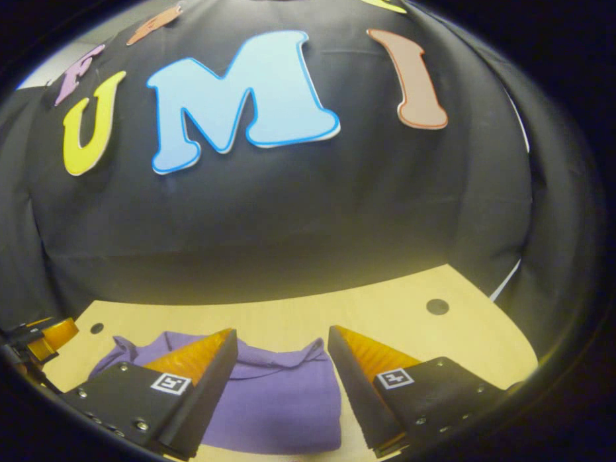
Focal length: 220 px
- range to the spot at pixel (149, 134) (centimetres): 30
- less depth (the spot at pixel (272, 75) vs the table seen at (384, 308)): spot at pixel (272, 75)
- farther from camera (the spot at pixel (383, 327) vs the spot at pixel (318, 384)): spot at pixel (383, 327)
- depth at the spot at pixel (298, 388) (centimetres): 22
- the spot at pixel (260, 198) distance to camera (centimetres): 36
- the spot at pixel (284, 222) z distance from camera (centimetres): 38
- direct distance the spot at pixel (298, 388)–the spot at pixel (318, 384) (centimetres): 3
